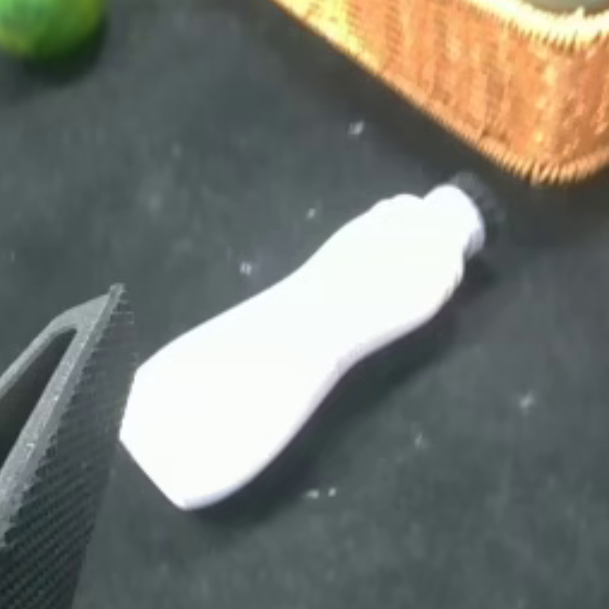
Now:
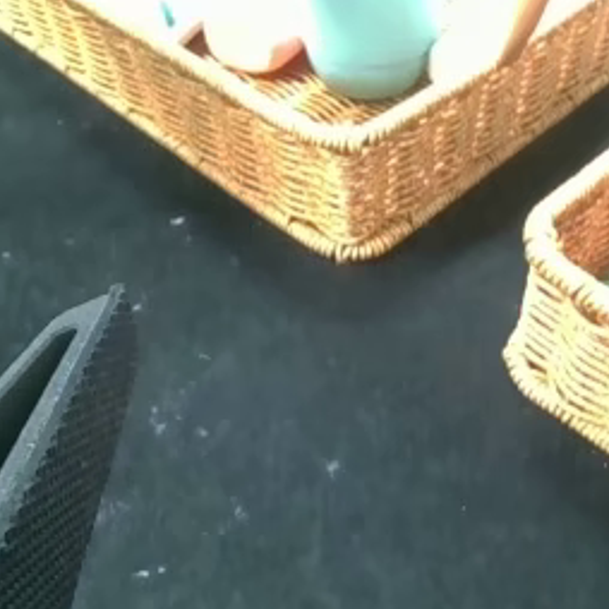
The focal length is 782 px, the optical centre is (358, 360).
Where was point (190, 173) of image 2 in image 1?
[371, 81]
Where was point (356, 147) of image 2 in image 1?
[583, 45]
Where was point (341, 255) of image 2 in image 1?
[538, 176]
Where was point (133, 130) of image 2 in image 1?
[310, 35]
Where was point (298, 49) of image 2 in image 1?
out of view
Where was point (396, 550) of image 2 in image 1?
[598, 501]
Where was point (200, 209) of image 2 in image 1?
[381, 118]
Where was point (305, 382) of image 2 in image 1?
[495, 308]
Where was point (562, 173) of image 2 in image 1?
out of view
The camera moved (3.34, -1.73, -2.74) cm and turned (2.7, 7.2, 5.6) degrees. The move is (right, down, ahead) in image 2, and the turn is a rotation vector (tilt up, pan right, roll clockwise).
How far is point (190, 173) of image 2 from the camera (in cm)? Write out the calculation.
Same point in image 1: (371, 81)
Lens distortion: small
Without the rotation = (371, 81) rotated by (-2.7, -7.2, -5.6) degrees = (248, 125)
Shift in x = 248 - 190 = 58 px
Pixels from centre = 248 - 358 = -110 px
Depth = (focal length * move right - pixels from centre * move ahead) / shift = (782 * 3.34 - (-110) * (-2.74)) / 58 = (2611.88 - 301.4) / 58 = 2310.48 / 58 = 39.8 cm
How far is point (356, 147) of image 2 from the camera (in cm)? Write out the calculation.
Same point in image 1: (583, 45)
Lens distortion: small
Without the rotation = (583, 45) rotated by (-2.7, -7.2, -5.6) degrees = (449, 79)
Shift in x = 449 - 356 = 93 px
Pixels from centre = 449 - 358 = 91 px
Depth = (focal length * move right - pixels from centre * move ahead) / shift = (782 * 3.34 - 91 * (-2.74)) / 93 = (2611.88 - (-249.34)) / 93 = 2861.22 / 93 = 30.8 cm
